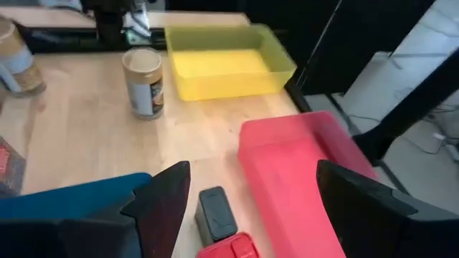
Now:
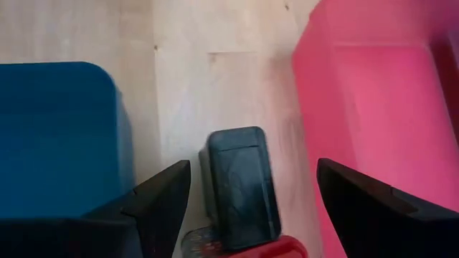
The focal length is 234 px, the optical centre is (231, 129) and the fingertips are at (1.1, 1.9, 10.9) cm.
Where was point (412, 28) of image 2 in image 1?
[299, 129]
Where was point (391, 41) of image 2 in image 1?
[290, 137]
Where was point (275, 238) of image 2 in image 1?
[235, 233]
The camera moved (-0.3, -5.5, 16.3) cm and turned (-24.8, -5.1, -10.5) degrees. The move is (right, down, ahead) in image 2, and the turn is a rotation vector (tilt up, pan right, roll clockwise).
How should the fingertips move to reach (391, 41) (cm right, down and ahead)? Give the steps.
Same point in image 1: (290, 137)
Lens distortion: small
With the camera's turn undone = (290, 137) rotated by (24.8, 5.1, 10.5) degrees = (325, 44)
Disparity in x = 325 - 391 = -66 px
Pixels from centre = 325 - 231 = 94 px
Depth = (focal length * move right - pixels from centre * move ahead) / disparity = (234 * (-0.3) - 94 * 16.3) / (-66) = (-70.2 - 1532.2) / (-66) = -1602.4 / (-66) = 24.3 cm
Right of the camera ≈ 16.9 cm
Down from the camera ≈ -9.2 cm
Offset = (right, down, depth) - fingertips = (16.9, -9.2, 24.3) - (1.1, 1.9, 10.9) = (15.8, -11.1, 13.4) cm
Between the fingers? no
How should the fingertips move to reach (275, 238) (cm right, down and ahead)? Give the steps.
Same point in image 1: (235, 233)
Lens distortion: small
With the camera's turn undone = (235, 233) rotated by (24.8, 5.1, 10.5) degrees = (246, 127)
Disparity in y = 127 - 238 = -111 px
Pixels from centre = 127 - 129 = -2 px
Depth = (focal length * move down - pixels from centre * move ahead) / disparity = (234 * (-5.5) - (-2) * 16.3) / (-111) = (-1287 - (-32.6)) / (-111) = -1254.4 / (-111) = 11.3 cm
Right of the camera = (x - centre x) * depth / focal length = (275 - 231) * 11.3 / 234 = 2.1 cm
Down from the camera = (y - centre y) * depth / focal length = (238 - 129) * 11.3 / 234 = 5.3 cm
Offset = (right, down, depth) - fingertips = (2.1, 5.3, 11.3) - (1.1, 1.9, 10.9) = (1.0, 3.4, 0.4) cm
Between the fingers? no
